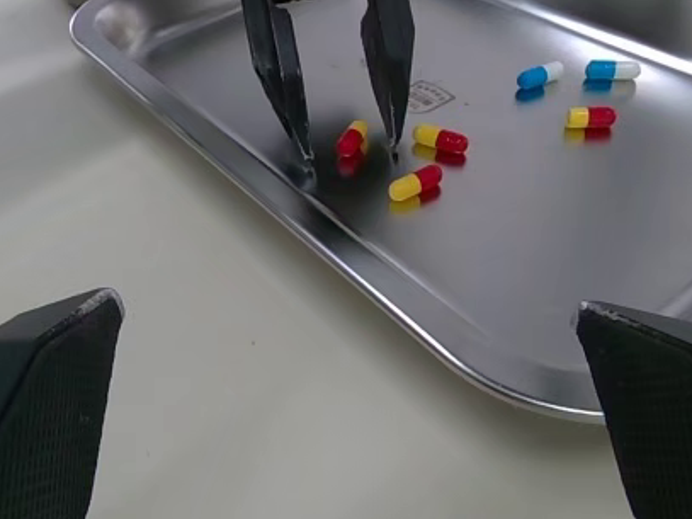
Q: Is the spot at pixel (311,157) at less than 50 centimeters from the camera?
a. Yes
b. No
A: a
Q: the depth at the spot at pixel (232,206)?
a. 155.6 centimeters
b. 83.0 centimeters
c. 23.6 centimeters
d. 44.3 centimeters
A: c
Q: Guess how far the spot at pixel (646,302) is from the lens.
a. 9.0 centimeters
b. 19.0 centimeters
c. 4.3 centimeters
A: b
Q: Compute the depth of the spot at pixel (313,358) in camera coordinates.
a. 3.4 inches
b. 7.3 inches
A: b
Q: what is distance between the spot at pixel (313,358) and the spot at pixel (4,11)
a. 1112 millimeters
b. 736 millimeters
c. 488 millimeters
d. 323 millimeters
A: d
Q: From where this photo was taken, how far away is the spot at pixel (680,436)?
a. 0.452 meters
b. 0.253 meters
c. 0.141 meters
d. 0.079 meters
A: d
